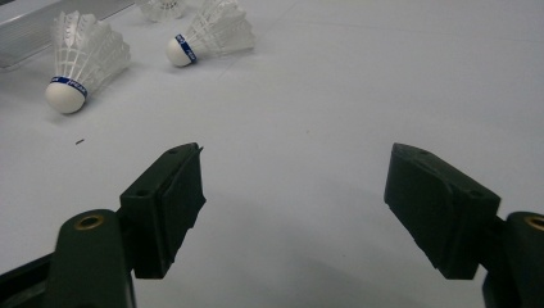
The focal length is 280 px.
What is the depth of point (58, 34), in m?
0.22
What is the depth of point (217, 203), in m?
0.15
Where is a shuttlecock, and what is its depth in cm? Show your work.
Pixel: (91, 48)
Endpoints: (84, 101), (93, 17)
Size in pixels = sqrt((93 - 84)^2 + (101 - 17)^2) = 84 px
Real size ≈ 7.1 cm
Depth = focal length * real size / size in pixels = 280 * 7.1 / 84 = 23.7 cm
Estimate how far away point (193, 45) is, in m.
0.25
